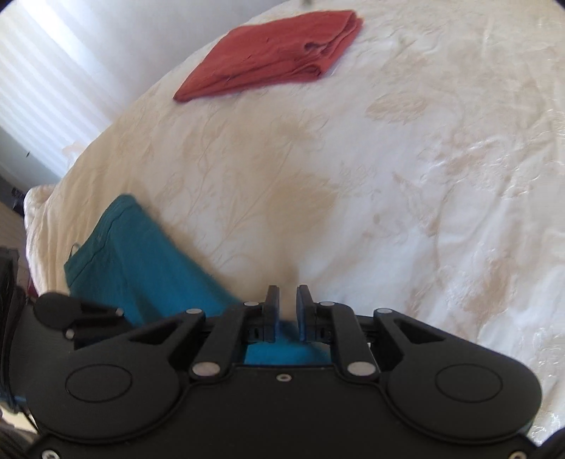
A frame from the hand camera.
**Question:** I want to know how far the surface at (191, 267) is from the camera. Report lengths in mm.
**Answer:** around 206 mm

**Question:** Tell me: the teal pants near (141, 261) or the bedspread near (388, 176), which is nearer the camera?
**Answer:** the bedspread

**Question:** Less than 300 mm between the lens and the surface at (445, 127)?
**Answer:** yes

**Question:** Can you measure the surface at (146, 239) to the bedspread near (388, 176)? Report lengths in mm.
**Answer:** around 239 mm

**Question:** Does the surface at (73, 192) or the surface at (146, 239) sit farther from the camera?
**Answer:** the surface at (73, 192)

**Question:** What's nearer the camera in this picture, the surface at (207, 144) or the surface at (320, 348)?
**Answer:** the surface at (320, 348)

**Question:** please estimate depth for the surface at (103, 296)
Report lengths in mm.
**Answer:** around 237 mm

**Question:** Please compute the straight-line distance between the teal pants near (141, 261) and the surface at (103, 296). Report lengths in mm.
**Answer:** around 73 mm

